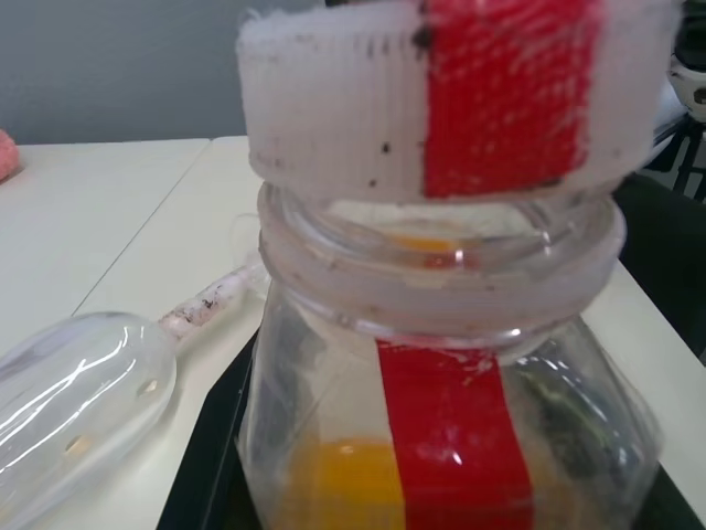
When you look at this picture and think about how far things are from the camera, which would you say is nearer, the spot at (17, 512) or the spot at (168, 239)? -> the spot at (17, 512)
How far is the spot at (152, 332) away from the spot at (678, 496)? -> approximately 8.0 inches
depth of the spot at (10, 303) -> approximately 12.2 inches
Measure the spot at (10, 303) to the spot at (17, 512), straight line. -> approximately 7.8 inches
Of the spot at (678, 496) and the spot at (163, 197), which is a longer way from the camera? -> the spot at (163, 197)
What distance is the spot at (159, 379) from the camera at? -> approximately 8.1 inches
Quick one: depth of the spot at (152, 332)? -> approximately 8.1 inches
